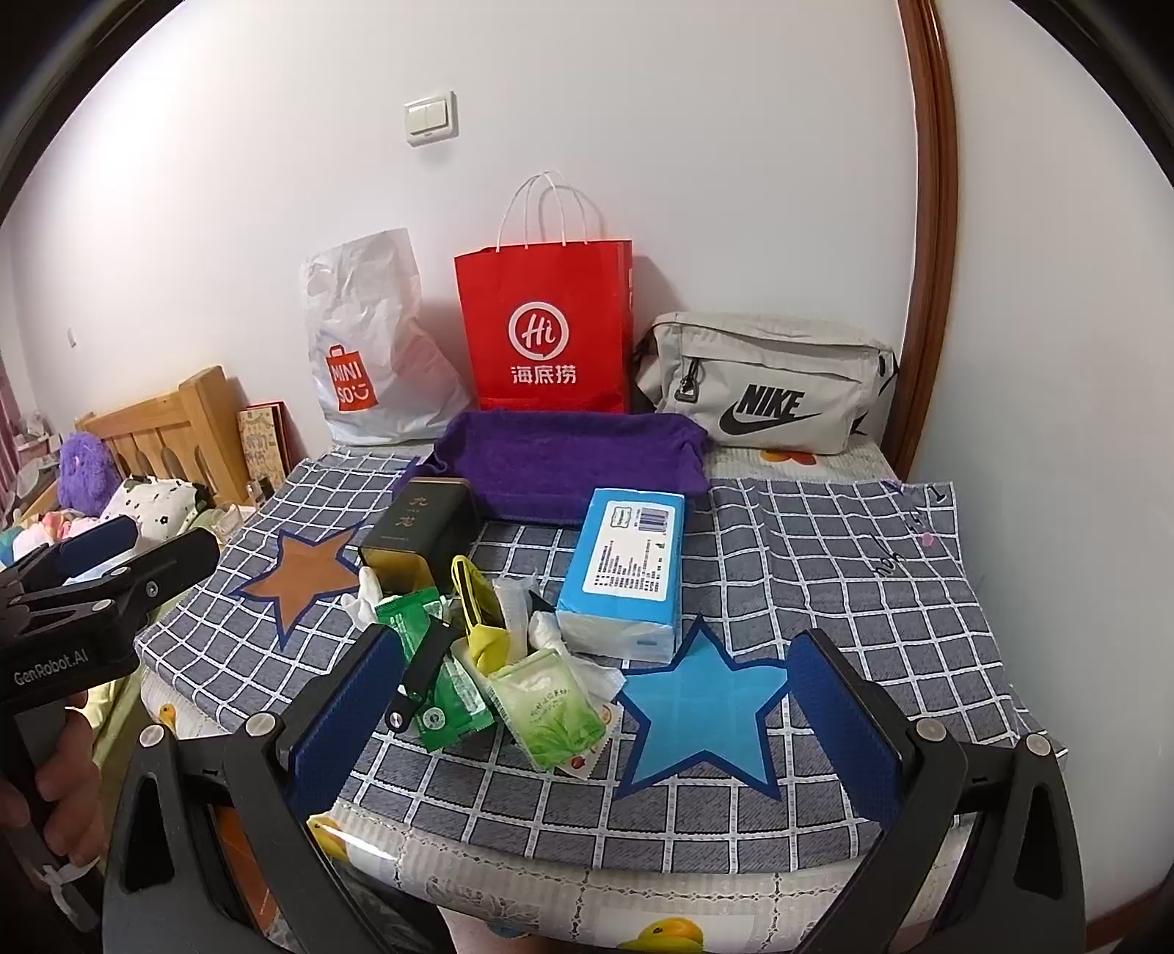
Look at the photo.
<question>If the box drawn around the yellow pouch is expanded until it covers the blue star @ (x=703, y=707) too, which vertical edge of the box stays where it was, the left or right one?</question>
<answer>left</answer>
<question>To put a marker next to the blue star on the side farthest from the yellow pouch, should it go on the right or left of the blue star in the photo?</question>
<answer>right</answer>
